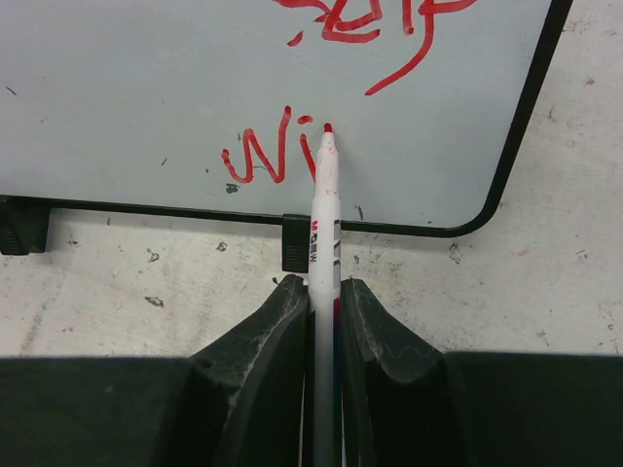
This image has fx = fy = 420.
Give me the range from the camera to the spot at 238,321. ~22.0 cm
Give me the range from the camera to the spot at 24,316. ~23.0 cm
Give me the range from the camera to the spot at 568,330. ~20.5 cm
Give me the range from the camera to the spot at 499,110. ~14.8 cm
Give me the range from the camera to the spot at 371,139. ~16.4 cm
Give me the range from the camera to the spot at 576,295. ~20.7 cm
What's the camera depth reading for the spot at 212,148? ~17.8 cm
